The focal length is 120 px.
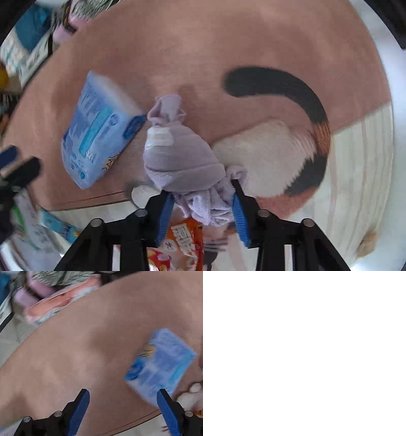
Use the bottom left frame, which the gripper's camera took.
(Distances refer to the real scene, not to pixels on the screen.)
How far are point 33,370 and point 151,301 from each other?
0.258 m

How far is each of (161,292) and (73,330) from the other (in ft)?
0.568

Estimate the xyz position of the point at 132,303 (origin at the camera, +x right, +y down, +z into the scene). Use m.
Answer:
(0.051, -0.087, 0.184)

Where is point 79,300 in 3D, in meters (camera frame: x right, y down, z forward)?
(-0.044, -0.097, 0.197)

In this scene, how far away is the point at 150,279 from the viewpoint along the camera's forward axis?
0.590 ft

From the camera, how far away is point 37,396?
0.676ft

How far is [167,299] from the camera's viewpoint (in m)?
0.174

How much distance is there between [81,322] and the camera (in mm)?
195

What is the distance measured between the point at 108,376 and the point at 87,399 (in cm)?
8.4

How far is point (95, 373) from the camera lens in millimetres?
190

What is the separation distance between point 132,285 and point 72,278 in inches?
21.17

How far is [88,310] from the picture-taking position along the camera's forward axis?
0.194 m

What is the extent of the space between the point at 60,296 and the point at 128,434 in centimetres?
71.8

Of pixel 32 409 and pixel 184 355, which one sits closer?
pixel 184 355

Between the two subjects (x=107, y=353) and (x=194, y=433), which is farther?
(x=107, y=353)

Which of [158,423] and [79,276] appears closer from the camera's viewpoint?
[158,423]

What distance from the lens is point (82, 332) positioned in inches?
7.65

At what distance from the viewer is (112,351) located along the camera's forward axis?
0.186 m

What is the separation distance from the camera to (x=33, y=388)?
207 millimetres

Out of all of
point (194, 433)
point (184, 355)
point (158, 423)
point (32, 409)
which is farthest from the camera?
point (32, 409)

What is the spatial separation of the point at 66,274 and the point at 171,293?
0.614m

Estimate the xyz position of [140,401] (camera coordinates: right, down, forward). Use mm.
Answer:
(64, 82, 178)

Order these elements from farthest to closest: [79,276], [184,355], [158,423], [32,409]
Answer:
1. [79,276]
2. [32,409]
3. [158,423]
4. [184,355]
